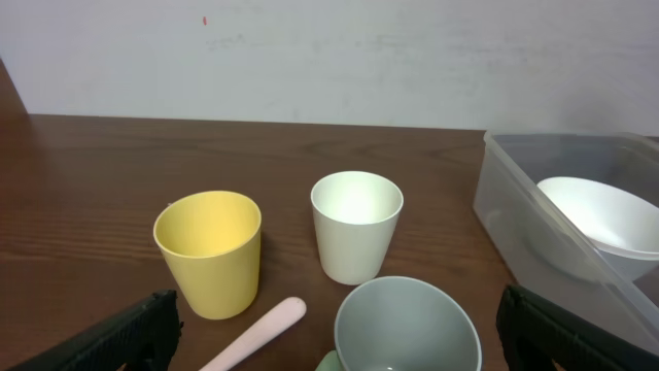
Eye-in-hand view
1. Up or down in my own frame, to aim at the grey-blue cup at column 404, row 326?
Down.
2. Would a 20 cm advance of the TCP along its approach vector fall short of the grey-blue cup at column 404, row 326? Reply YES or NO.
NO.
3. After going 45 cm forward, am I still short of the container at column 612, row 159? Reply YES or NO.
NO.
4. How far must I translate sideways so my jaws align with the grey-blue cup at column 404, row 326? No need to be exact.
Right: 5 cm.
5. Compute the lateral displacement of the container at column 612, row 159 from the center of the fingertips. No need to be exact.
Right: 32 cm.
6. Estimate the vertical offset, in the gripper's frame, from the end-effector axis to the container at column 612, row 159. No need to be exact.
Down: 7 cm.
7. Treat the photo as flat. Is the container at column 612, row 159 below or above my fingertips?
Above.
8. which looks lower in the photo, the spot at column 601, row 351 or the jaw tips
The spot at column 601, row 351.
